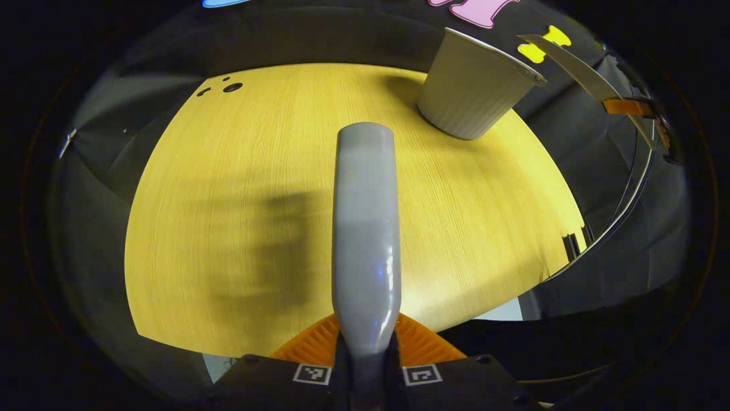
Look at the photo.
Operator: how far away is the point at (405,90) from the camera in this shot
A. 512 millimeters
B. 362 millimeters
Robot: B.
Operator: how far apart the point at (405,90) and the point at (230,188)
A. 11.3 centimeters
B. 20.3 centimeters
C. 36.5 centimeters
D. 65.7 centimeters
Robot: C.
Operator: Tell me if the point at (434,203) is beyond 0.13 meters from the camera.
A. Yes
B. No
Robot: A.
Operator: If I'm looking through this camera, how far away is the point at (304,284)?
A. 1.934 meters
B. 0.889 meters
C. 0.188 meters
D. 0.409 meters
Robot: C.
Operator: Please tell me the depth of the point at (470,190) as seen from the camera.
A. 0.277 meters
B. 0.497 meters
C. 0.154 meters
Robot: A.
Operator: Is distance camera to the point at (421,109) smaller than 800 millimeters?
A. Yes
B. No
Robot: A.
